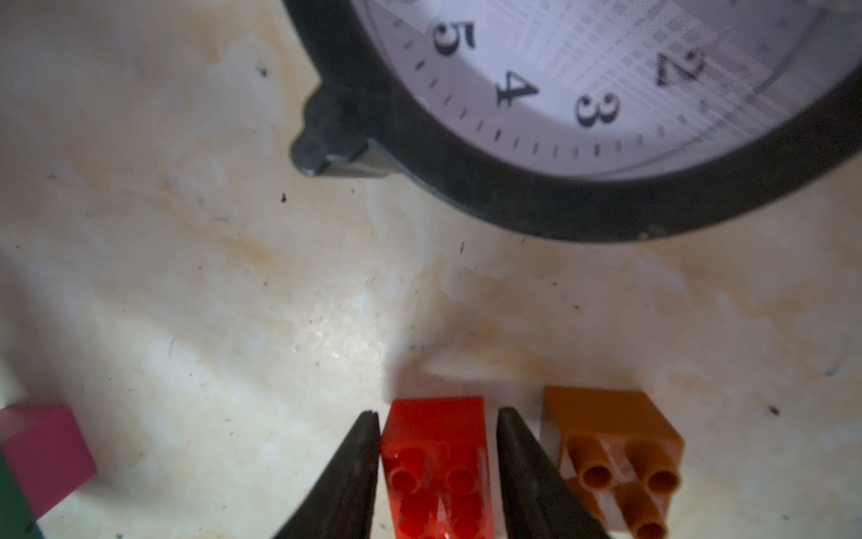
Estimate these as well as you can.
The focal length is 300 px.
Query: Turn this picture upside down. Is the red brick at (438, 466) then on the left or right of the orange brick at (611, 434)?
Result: right
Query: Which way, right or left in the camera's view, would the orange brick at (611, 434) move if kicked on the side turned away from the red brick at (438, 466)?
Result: left
